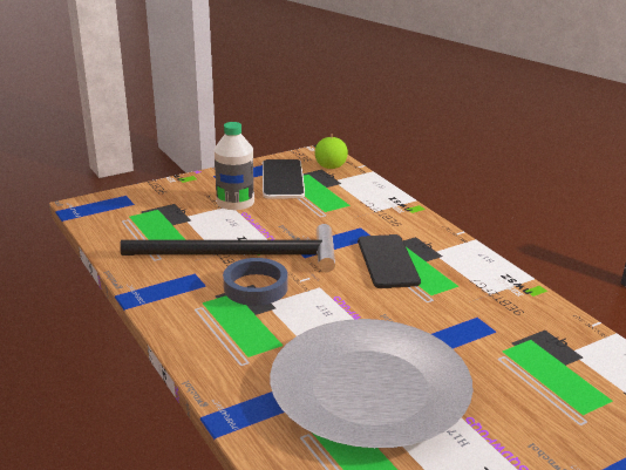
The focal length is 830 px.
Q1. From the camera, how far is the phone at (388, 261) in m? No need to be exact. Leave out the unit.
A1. 1.3

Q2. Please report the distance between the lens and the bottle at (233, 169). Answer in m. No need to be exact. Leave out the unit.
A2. 1.4

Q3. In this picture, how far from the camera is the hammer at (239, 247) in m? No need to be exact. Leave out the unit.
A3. 1.3

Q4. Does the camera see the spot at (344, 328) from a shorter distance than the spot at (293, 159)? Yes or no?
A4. yes

